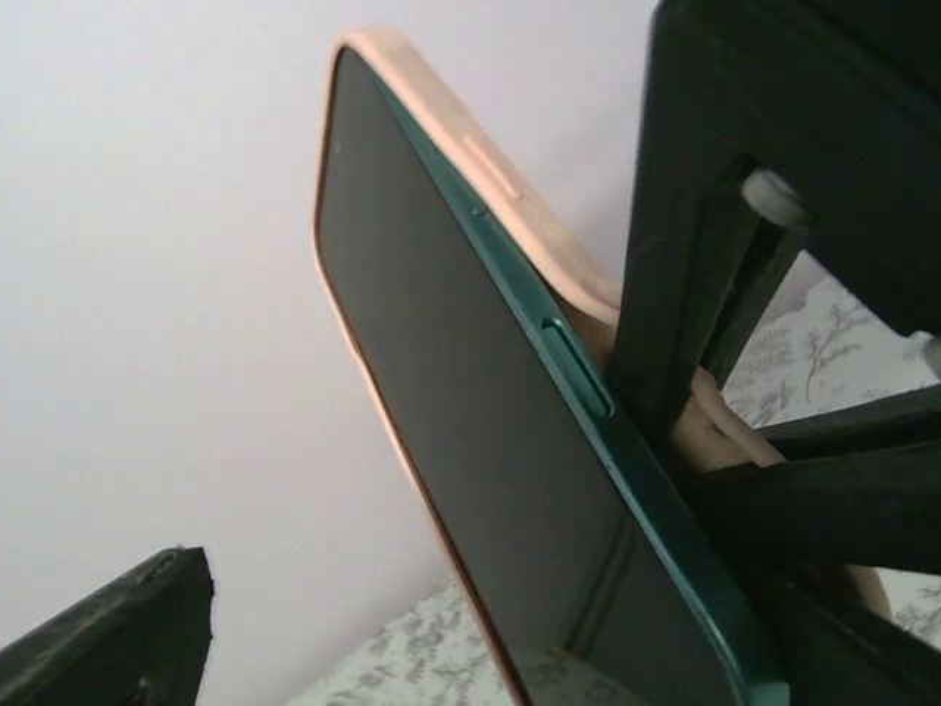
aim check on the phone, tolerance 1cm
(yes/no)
no
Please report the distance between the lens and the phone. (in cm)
approx. 10.0cm
